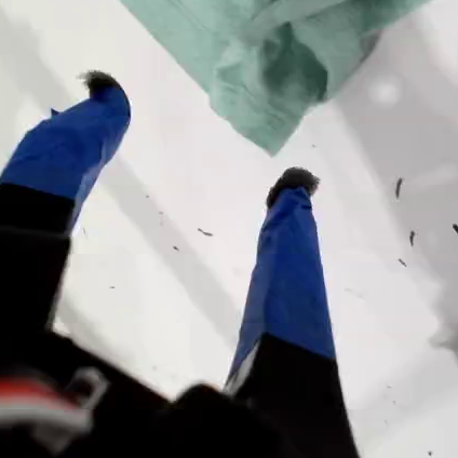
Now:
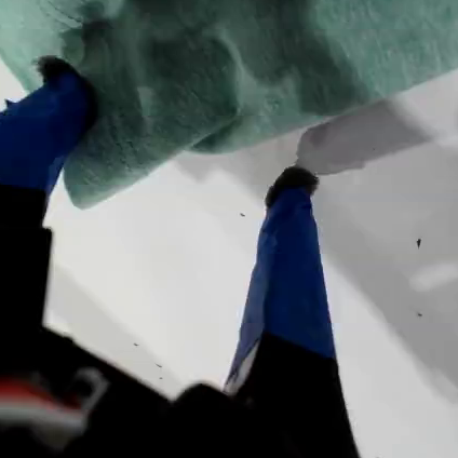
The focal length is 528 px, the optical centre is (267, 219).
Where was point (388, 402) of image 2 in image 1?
[328, 218]
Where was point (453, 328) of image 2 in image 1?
[367, 145]
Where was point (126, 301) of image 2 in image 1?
[158, 154]
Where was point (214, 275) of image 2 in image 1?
[222, 122]
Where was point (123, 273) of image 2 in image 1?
[160, 128]
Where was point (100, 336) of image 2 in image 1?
[134, 190]
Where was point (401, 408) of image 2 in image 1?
[336, 222]
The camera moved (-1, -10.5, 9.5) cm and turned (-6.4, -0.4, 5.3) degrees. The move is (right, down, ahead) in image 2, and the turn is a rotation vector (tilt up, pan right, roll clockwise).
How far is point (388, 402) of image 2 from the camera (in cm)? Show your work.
Same point in image 1: (328, 218)
Lens distortion: small
Without the rotation = (328, 218) rotated by (6.4, 0.4, -5.3) degrees = (329, 153)
Parallax in y = 153 - 402 = -249 px
Pixels from centre = 153 - 219 = -66 px
Depth = (focal length * move down - pixels from centre * move ahead) / parallax = (528 * (-10.5) - (-66) * 9.5) / (-249) = (-5544 - (-627)) / (-249) = -4917 / (-249) = 19.7 cm
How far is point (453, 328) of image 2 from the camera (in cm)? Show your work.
Same point in image 1: (367, 145)
Lens distortion: small
Without the rotation = (367, 145) rotated by (6.4, 0.4, -5.3) degrees = (363, 74)
Parallax in y = 74 - 328 = -254 px
Pixels from centre = 74 - 219 = -145 px
Depth = (focal length * move down - pixels from centre * move ahead) / parallax = (528 * (-10.5) - (-145) * 9.5) / (-254) = (-5544 - (-1377.5)) / (-254) = -4166.5 / (-254) = 16.4 cm
